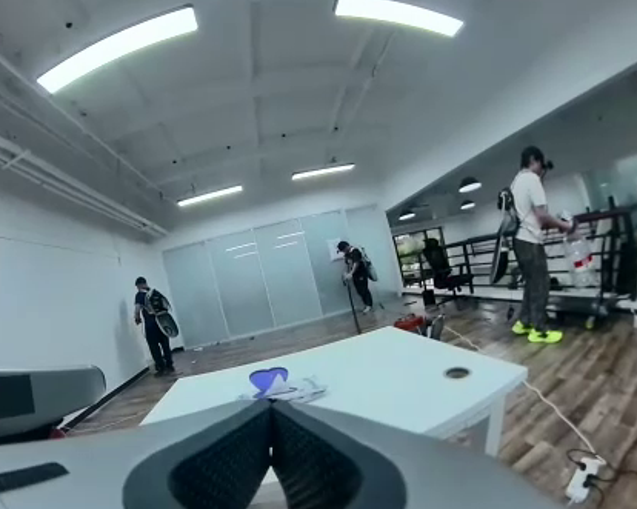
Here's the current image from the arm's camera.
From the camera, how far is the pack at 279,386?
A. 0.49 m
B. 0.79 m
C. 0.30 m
A.
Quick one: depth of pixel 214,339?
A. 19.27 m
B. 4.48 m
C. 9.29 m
B.
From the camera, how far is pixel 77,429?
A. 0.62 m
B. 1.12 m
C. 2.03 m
B.
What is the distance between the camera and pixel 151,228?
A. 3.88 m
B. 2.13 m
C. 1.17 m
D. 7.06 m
A.
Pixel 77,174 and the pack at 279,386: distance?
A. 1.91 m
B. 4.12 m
B.
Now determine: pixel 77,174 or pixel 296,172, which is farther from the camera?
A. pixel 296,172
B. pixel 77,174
A.
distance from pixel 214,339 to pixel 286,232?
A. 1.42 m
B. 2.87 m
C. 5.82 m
B.
